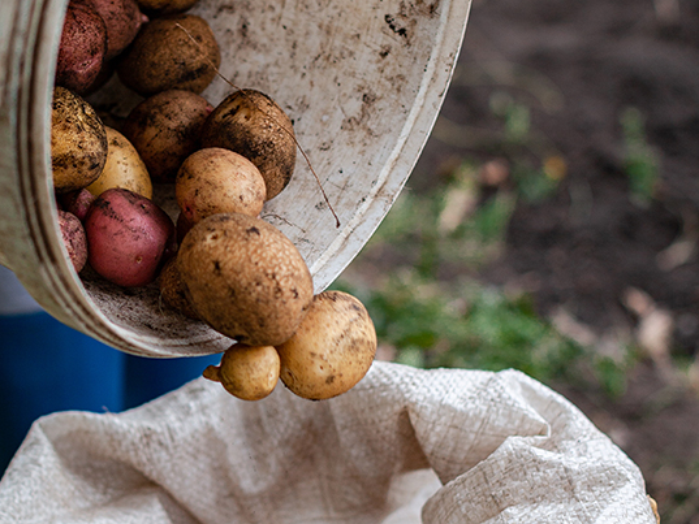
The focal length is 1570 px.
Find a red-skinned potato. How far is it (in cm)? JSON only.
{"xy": [126, 237], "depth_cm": 74.0}
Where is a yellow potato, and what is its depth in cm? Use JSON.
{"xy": [329, 349], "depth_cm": 73.1}
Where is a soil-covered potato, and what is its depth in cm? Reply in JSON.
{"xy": [245, 280], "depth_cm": 70.0}
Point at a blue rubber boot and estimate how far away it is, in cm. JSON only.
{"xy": [5, 411], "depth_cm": 96.0}
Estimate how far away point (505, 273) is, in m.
1.30
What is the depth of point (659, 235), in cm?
131.5
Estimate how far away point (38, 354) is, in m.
0.94
